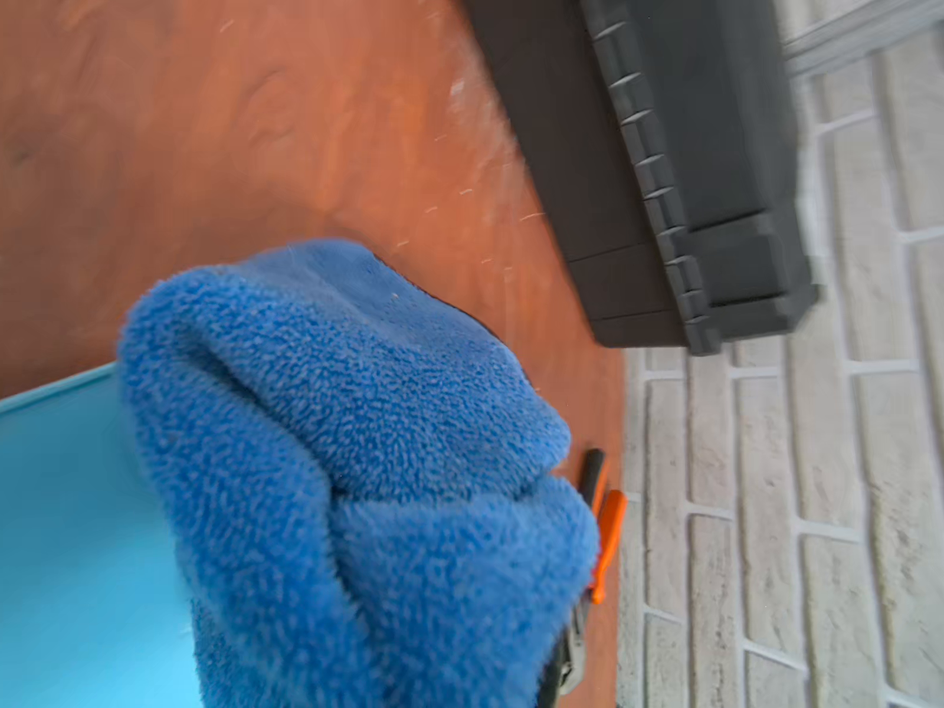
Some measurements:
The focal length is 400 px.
Question: how far is the blue microfibre cloth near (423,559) off the gripper line vertically in the hand cam
A: up by 3.8 centimetres B: down by 3.8 centimetres
Answer: A

Question: Checking: how far is the blue microfibre cloth from my camera right now?
A: 5.7 centimetres B: 3.1 centimetres
Answer: A

